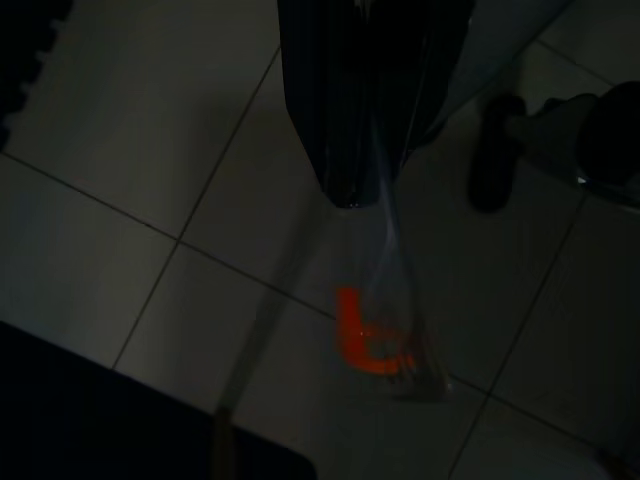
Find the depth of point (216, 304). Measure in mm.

Around 697 millimeters.

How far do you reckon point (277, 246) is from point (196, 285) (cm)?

Somewhere around 15.7 centimeters.

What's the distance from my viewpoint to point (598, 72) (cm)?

Approximately 71.4 centimeters.

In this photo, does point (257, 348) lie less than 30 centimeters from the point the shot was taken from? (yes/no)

No.

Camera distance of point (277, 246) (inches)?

Roughly 27.6 inches from the viewpoint.

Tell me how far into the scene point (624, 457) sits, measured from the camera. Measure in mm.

Around 757 millimeters.

